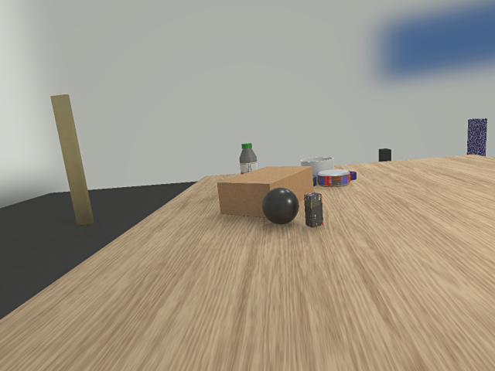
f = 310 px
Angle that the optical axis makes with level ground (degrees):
11
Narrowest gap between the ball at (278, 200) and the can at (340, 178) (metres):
0.27
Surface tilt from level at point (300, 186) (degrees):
90
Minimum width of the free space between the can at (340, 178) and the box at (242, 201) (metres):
0.07
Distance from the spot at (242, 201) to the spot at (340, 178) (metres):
0.31
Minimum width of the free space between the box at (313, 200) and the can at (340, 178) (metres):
0.29
